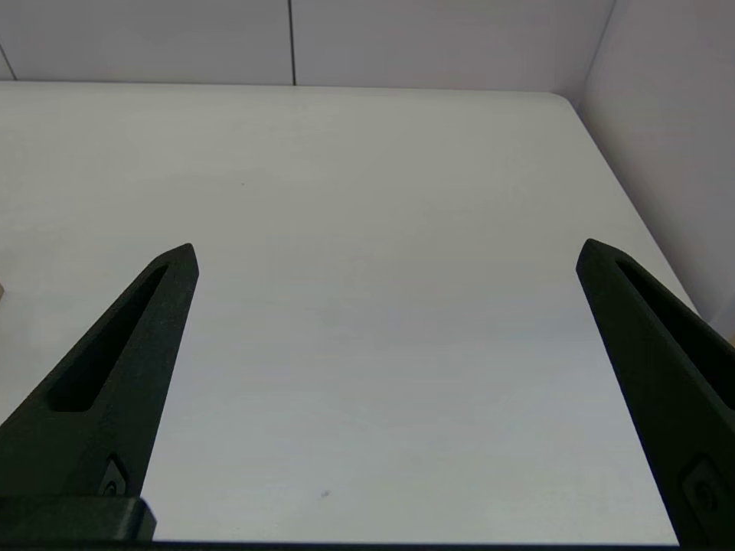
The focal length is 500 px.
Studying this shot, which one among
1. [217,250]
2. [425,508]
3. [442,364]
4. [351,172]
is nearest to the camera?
[425,508]

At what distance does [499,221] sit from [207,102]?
39.7cm

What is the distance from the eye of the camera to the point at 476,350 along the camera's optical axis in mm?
352

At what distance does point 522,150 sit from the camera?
0.56 m

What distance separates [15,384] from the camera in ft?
1.03

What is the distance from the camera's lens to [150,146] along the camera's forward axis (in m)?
0.53

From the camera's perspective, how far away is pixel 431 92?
654 millimetres

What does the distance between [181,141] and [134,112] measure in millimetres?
103

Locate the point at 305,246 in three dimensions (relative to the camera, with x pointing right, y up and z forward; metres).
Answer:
(-0.054, 0.025, 0.424)

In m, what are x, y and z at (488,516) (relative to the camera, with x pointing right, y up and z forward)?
(0.066, -0.132, 0.271)

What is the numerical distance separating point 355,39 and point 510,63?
19.6cm

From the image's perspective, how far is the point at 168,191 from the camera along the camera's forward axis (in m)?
0.48

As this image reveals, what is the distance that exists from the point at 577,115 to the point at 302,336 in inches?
18.78

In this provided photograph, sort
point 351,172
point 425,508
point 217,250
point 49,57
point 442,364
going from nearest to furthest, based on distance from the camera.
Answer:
point 425,508
point 442,364
point 217,250
point 351,172
point 49,57

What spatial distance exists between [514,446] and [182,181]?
0.39 meters

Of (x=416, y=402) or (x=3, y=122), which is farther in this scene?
(x=3, y=122)

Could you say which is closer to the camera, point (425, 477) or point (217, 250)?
point (425, 477)

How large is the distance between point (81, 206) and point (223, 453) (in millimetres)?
302

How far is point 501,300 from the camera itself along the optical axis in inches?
15.31

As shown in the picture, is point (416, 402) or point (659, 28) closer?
point (416, 402)

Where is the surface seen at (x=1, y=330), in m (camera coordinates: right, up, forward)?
(-0.269, -0.040, 0.345)

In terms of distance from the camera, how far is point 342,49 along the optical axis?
612mm

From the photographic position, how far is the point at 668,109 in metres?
0.48
